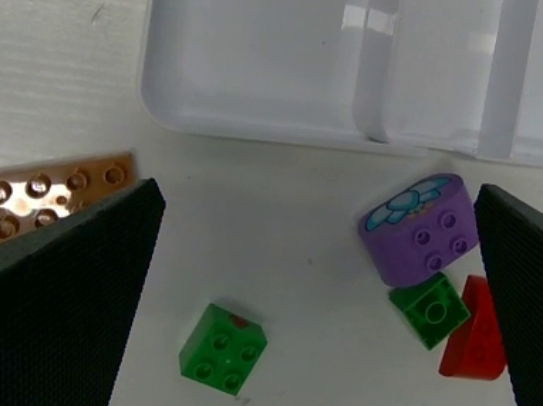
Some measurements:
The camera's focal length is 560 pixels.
Query: A mislabeled point sits on the purple brick at pixel (x=414, y=234) although it was supposed to mark the small green block at pixel (x=221, y=352). Is the mistake an offset to the right or left?
Options: right | left
Result: right
Query: If this photo were printed on thin paper and viewed through the back against a light, would the purple brick at pixel (x=414, y=234) appear to the right or left of the small green block at pixel (x=221, y=352)?
Options: right | left
Result: left
Query: If this image were a map with north pointing up, which of the small green block at pixel (x=221, y=352) or the purple brick at pixel (x=414, y=234) would lie further north?
Options: the purple brick | the small green block
Result: the purple brick
